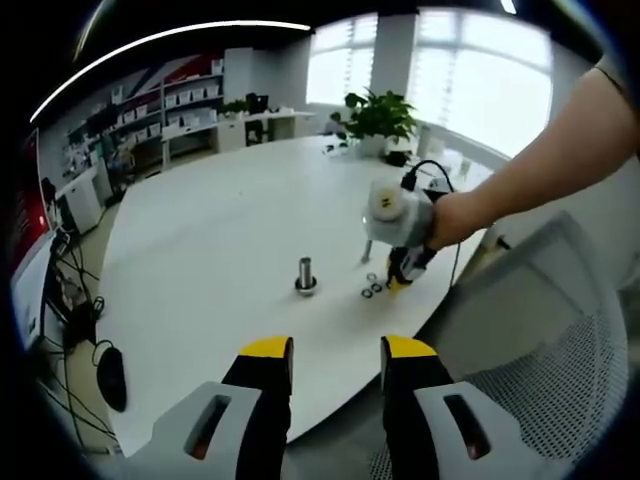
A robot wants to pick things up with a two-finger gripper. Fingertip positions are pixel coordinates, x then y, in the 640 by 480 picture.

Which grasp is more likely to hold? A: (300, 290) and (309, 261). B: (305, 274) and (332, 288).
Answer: A

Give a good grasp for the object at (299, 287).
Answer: [[293, 268], [318, 282]]

